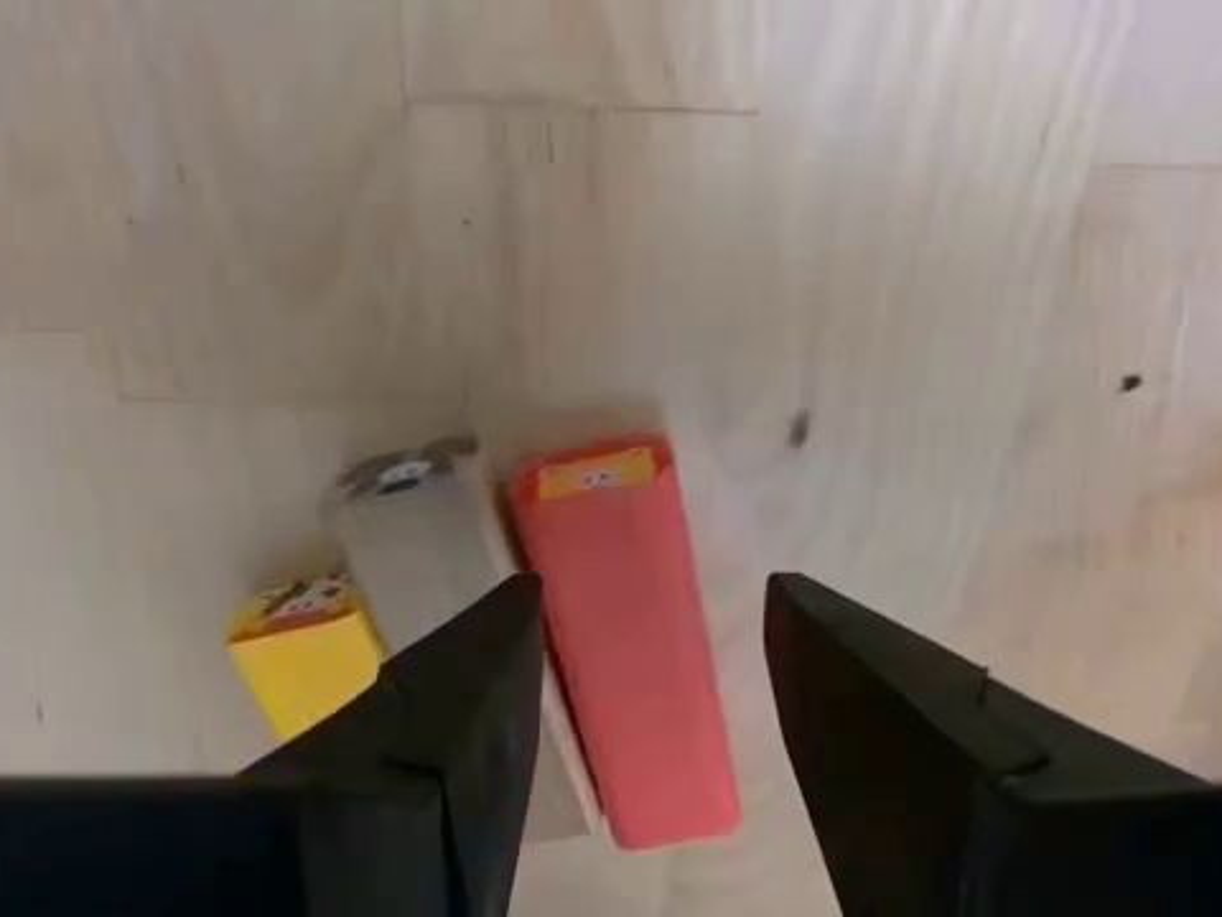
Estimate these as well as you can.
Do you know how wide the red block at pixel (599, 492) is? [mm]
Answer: 23 millimetres
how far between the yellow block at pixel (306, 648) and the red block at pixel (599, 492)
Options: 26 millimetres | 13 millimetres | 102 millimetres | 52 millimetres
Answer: 52 millimetres
